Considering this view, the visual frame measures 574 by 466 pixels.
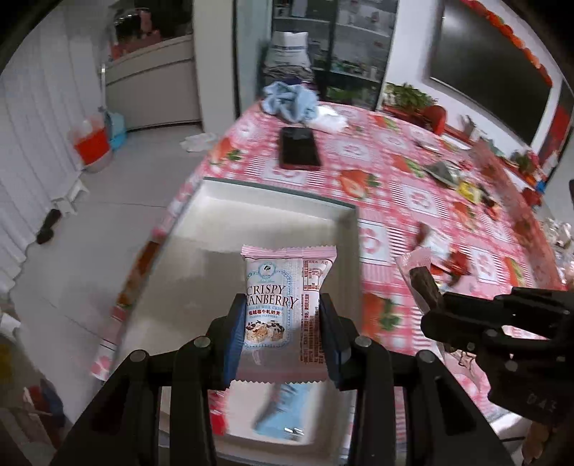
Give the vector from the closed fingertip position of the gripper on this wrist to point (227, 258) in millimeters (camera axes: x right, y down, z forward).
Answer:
(-62, -19, 115)

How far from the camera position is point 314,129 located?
46.8cm

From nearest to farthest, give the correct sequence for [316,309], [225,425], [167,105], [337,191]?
[316,309] → [225,425] → [337,191] → [167,105]

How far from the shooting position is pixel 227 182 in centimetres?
27.6

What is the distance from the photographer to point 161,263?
20.7 centimetres

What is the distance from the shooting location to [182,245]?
0.245 metres

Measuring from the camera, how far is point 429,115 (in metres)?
1.237

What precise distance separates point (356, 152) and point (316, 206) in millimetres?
226

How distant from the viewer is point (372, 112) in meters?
0.587

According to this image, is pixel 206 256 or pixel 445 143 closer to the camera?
pixel 206 256

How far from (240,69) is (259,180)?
52.63 inches

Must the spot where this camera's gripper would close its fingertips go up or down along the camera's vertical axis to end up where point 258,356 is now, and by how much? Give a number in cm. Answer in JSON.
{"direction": "down", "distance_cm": 2.1}

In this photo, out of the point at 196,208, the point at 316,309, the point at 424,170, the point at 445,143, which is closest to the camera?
the point at 316,309

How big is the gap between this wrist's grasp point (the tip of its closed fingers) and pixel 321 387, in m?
0.111

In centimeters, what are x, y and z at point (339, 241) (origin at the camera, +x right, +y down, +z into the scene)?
(7.3, -0.4, 27.2)

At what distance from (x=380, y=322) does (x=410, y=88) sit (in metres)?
2.208

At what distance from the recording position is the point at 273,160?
0.375 metres

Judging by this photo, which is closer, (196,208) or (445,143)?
(196,208)

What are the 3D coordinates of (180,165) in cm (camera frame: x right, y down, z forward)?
(-67.3, -52.5, 128.8)

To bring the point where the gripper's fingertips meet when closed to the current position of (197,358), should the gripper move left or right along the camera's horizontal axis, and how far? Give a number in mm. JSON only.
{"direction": "left", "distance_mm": 29}

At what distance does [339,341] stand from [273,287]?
0.046 metres

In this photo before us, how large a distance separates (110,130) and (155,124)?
1.498 feet

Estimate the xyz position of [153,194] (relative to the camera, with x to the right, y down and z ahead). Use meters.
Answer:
(-0.758, -0.301, 1.125)

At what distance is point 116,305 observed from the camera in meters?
0.170

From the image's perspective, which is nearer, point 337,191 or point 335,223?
point 335,223

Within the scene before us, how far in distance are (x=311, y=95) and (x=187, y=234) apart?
44.4cm

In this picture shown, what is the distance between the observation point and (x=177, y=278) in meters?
0.225
